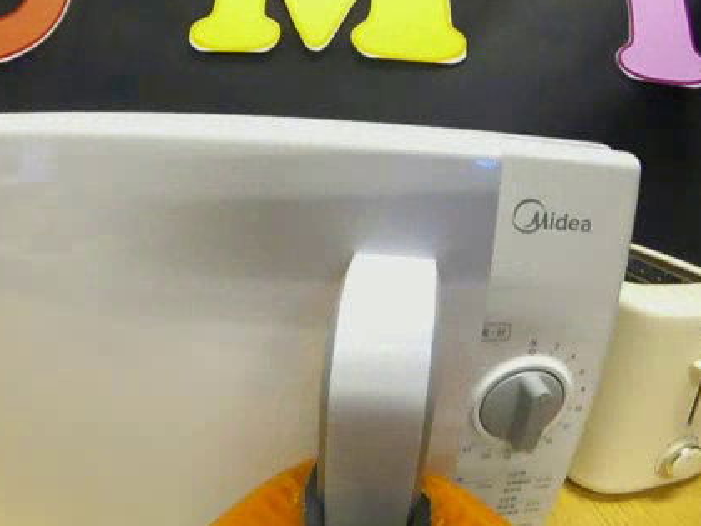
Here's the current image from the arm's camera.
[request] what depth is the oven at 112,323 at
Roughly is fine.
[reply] Approx. 5 inches.
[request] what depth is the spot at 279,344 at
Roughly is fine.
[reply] Approx. 5 inches.
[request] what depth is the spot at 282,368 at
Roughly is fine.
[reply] Approx. 5 inches.
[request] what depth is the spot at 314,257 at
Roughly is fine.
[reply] Approx. 5 inches.
